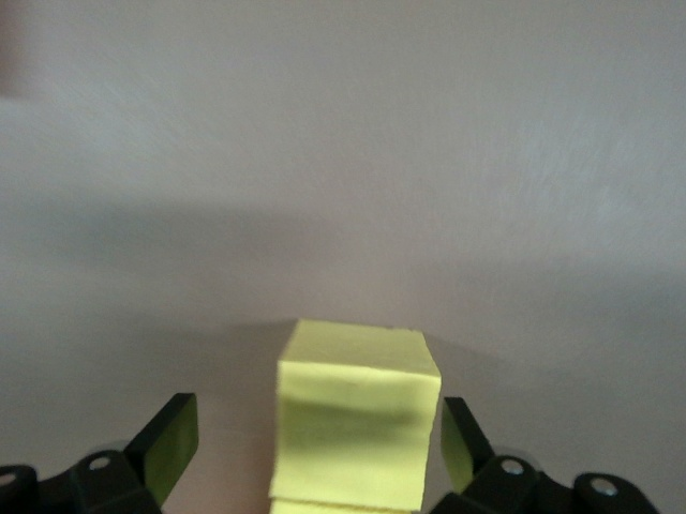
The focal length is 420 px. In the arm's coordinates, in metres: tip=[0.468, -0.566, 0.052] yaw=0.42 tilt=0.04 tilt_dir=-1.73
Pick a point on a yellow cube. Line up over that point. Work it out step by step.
Yellow cube: pixel (356, 413)
Spot straight below the gripper: (320, 418)
Error right in the image ≈ 0.014 m
Error up in the image ≈ 0.005 m
Image right, in the arm's axes = (cos(yaw), sin(yaw)) = (cos(0.42), sin(0.42)) = (0.913, 0.408)
Image up, in the arm's axes = (-sin(yaw), cos(yaw)) = (-0.408, 0.913)
Move = error right · image right + error up · image up = 0.014 · (0.913, 0.408) + 0.005 · (-0.408, 0.913) = (0.011, 0.010) m
Goal = tip + move = (0.468, -0.566) + (0.011, 0.010) = (0.479, -0.556) m
Distance to move = √(0.011² + 0.010²) = 0.015 m
Lined up before moving (within 0.02 m)? 0.015 < 0.02, so yes
